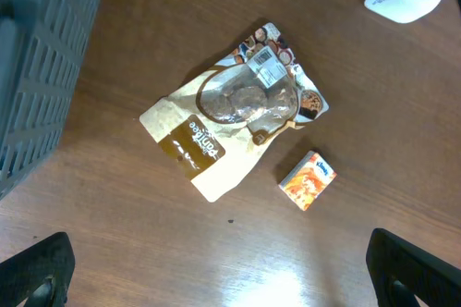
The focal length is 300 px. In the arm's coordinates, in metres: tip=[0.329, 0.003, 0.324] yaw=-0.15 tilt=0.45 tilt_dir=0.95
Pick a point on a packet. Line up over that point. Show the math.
Packet: pixel (214, 125)
Spot straight below the gripper: (172, 151)
Gap right in the image ≈ 0.056 m
Gap up in the image ≈ 0.036 m
Image right, in the arm's axes = (cos(yaw), sin(yaw)) = (cos(-0.15), sin(-0.15)) = (0.989, -0.149)
Image up, in the arm's axes = (-sin(yaw), cos(yaw)) = (0.149, 0.989)
Move = gap right × image right + gap up × image up = 0.056 × (0.989, -0.149) + 0.036 × (0.149, 0.989) = (0.061, 0.027) m
Target = tip + move = (0.329, 0.003) + (0.061, 0.027) = (0.390, 0.030) m
Length of the move = √(0.061² + 0.027²) = 0.067 m
Already lined up (within 0.02 m)? 0.067 ≥ 0.02, so no
